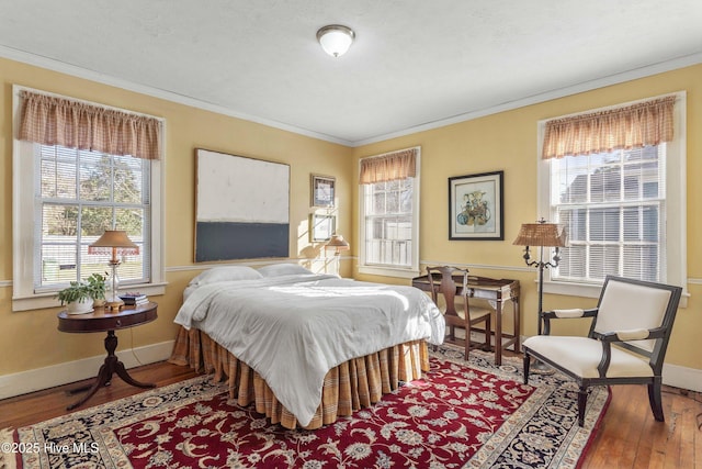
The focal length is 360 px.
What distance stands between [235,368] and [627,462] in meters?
2.55

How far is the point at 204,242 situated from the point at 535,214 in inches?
141

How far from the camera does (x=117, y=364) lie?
2.89m

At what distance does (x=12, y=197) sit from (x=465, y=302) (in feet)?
13.1

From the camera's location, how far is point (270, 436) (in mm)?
2215

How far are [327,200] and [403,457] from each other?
3709 millimetres

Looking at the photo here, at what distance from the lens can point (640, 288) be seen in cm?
267

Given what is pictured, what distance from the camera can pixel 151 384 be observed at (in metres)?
2.93

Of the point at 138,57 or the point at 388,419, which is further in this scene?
the point at 138,57

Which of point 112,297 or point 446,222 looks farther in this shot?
point 446,222

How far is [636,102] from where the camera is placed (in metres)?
3.14

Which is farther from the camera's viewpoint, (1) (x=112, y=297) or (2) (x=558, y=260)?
(2) (x=558, y=260)

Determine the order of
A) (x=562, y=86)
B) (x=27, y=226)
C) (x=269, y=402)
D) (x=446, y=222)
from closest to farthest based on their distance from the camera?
1. (x=269, y=402)
2. (x=27, y=226)
3. (x=562, y=86)
4. (x=446, y=222)

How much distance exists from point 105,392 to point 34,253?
4.22 ft

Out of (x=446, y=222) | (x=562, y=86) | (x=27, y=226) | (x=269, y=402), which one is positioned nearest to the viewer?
(x=269, y=402)

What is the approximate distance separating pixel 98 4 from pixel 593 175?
4222 millimetres

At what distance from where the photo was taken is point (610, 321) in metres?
2.79

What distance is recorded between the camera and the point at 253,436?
2.21m

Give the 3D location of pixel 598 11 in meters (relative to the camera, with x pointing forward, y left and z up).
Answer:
(2.32, -1.61, 1.45)

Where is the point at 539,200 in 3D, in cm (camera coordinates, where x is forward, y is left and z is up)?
(372, -197, 36)

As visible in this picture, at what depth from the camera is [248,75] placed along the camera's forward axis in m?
3.28

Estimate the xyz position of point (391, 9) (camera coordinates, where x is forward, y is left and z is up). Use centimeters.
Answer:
(230, -26, 145)

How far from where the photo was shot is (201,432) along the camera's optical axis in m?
2.26
